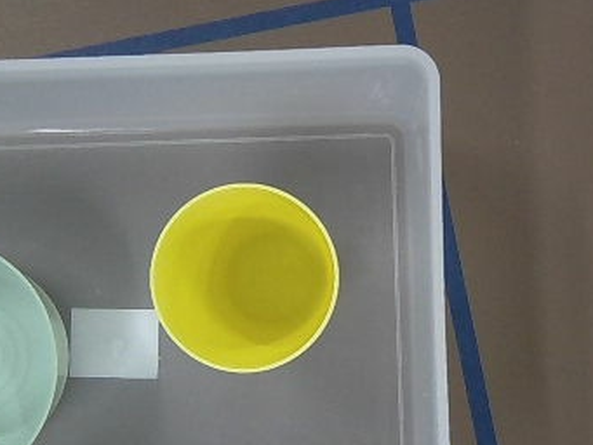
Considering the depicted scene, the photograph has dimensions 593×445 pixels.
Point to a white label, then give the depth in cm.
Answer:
(115, 345), 41.6 cm

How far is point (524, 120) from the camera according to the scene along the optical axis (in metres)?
0.402

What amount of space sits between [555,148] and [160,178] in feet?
0.656

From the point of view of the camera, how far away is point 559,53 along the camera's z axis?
403 millimetres

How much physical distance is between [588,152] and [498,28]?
7.7 cm

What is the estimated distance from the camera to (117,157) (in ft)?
1.386

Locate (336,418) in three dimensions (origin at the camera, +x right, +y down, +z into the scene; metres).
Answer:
(0.020, 0.098, 0.401)

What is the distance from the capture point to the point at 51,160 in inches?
16.75

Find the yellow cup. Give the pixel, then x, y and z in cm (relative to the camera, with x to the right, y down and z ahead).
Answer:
(246, 278), at (-2.5, 2.8, 40.7)

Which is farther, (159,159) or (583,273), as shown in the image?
(159,159)

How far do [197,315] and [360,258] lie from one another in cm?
9.0

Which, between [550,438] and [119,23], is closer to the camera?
[550,438]

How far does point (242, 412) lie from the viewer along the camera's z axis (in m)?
0.406

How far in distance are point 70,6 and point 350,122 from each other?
157 mm

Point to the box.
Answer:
(423,355)

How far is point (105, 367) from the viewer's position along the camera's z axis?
1.363ft

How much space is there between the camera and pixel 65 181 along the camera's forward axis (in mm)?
424

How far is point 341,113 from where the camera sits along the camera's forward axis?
0.393 metres

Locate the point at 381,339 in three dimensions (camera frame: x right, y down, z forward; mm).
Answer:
(43, 59, 401)
